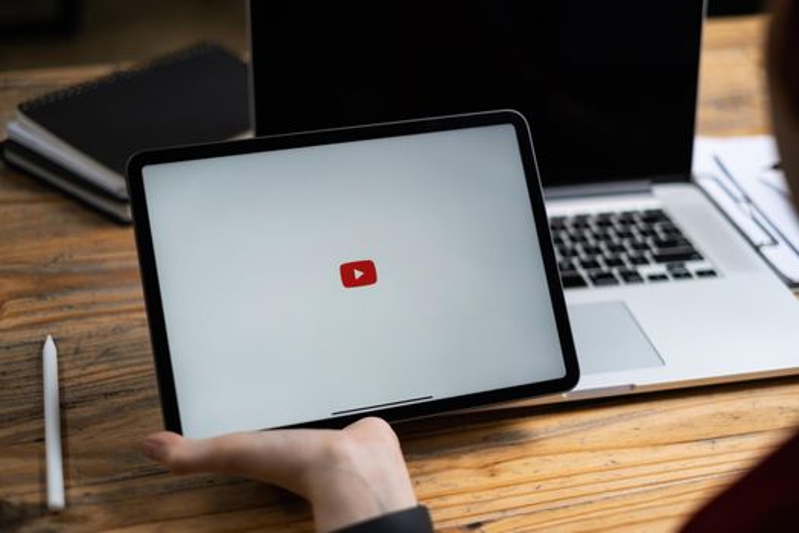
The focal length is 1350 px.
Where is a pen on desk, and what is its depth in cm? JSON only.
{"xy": [52, 427], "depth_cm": 86.0}
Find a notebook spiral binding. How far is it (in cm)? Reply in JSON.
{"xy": [116, 76], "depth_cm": 121.5}
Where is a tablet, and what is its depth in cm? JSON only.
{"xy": [350, 276], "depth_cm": 87.1}
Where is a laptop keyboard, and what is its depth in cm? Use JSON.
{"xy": [624, 250], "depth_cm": 104.4}
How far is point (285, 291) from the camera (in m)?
0.861
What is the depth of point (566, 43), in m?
1.072
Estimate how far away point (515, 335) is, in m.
0.886
